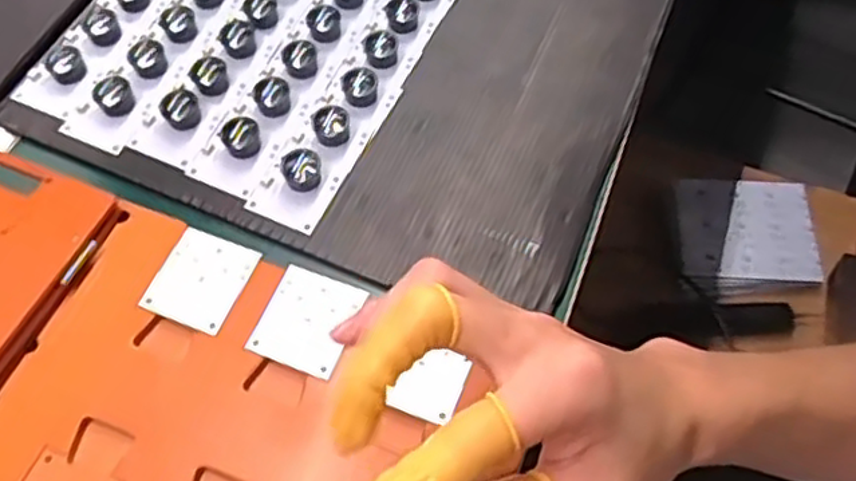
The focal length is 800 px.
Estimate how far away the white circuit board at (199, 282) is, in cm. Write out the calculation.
Endpoints: (224, 239), (175, 324)
Actual size ≈ 4.9 cm
Size in pixels = √((224 − 175)² + (324 − 239)²) = 98 px
Distance from the camera = focal length × actual size / size in pixels = 800 × 4.9 / 98 = 40.0 cm
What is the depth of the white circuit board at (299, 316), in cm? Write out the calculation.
Endpoints: (327, 276), (284, 366)
Actual size ≈ 4.9 cm
Size in pixels = √((327 − 284)² + (366 − 276)²) = 100 px
Distance from the camera = focal length × actual size / size in pixels = 800 × 4.9 / 100 = 39.2 cm
